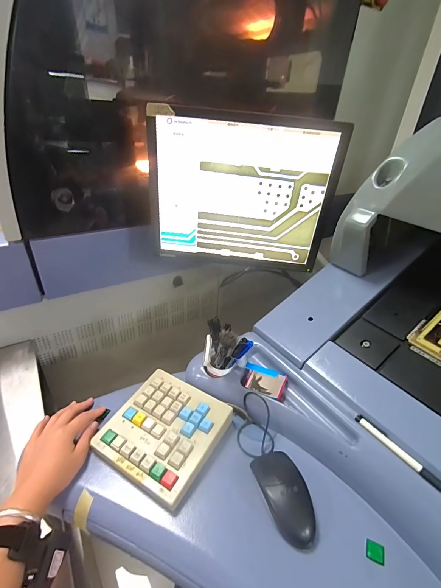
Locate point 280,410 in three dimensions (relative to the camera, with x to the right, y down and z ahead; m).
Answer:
(0.096, 0.186, 0.479)

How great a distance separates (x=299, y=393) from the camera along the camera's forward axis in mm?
494

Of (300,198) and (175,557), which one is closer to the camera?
(175,557)

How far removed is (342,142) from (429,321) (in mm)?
348

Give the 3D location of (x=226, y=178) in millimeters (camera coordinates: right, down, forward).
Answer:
(12, -232, 602)

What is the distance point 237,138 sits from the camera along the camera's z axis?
0.558 meters

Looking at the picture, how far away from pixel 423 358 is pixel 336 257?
243 mm

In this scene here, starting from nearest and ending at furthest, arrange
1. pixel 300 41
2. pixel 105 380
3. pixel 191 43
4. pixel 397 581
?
1. pixel 397 581
2. pixel 105 380
3. pixel 300 41
4. pixel 191 43

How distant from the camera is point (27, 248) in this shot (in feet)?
2.179

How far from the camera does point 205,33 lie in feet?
5.470

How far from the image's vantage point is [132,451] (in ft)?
1.420

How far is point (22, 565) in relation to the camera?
32.8 centimetres

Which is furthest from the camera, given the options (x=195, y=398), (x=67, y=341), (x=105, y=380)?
(x=105, y=380)

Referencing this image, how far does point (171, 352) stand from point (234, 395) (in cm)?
62.9

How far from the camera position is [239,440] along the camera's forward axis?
47.3cm

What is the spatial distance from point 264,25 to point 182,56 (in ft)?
1.955

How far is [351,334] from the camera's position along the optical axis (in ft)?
1.715

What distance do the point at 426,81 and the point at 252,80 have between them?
985 millimetres

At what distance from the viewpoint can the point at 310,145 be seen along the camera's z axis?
556mm

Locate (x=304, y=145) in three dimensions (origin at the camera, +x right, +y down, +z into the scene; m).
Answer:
(0.156, -0.275, 0.557)

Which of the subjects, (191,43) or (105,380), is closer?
(105,380)

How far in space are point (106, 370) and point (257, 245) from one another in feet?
2.169

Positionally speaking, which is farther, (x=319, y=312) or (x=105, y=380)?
(x=105, y=380)
